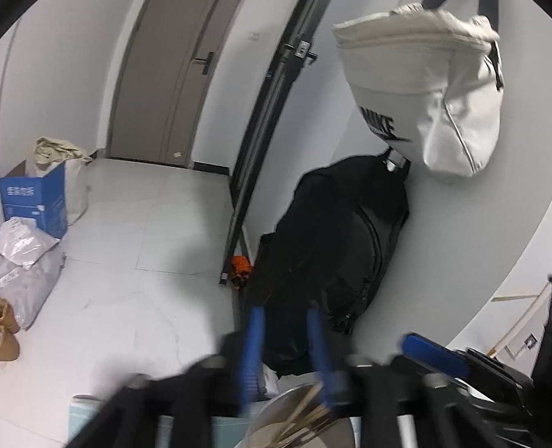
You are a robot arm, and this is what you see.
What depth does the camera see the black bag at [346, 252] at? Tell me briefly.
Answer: Depth: 35 centimeters.
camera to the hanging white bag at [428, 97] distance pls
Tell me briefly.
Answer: About 20 centimeters.
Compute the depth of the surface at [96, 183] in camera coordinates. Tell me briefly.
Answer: It's 149 centimeters away.
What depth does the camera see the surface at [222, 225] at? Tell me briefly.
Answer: Depth: 153 centimeters.
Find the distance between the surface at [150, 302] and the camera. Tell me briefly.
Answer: Close to 86 centimeters.
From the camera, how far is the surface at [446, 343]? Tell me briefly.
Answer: It's 27 centimeters away.
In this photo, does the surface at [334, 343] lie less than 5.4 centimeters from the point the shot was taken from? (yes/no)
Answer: no
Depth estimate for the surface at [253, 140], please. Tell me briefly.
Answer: It's about 184 centimeters away.
